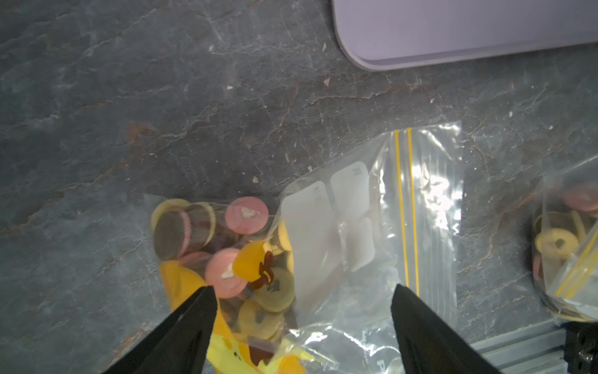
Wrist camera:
(1) Should the end effector go left or right so it's aligned with the lilac tray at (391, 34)?
Solution: Right.
(2) How deep is the lilac tray relative to the fingertips, in the gripper's pointing direction?
Solution: 14 cm.
